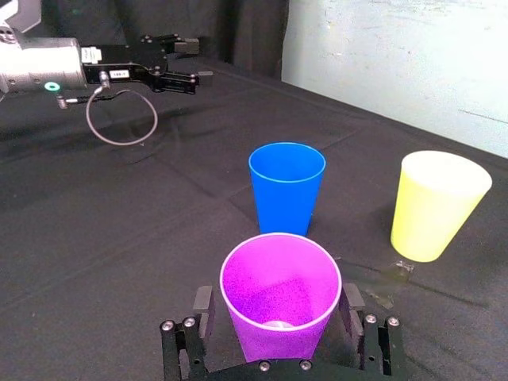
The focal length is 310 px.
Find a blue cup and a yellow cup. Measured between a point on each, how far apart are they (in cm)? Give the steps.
Blue cup: at (286, 186), depth ≈ 23.7 cm
Yellow cup: at (436, 206), depth ≈ 23.3 cm
Gap across the image ≈ 11.4 cm
Depth gap = 23.7 − 23.3 = 0.4 cm
Total distance = √(gap across the image² + depth gap²) = √(11.4² + 0.4²) = 11.4 cm
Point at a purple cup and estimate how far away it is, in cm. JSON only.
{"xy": [279, 294], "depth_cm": 21.8}
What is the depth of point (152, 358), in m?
0.21
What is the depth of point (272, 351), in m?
0.16
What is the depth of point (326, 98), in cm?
59.6
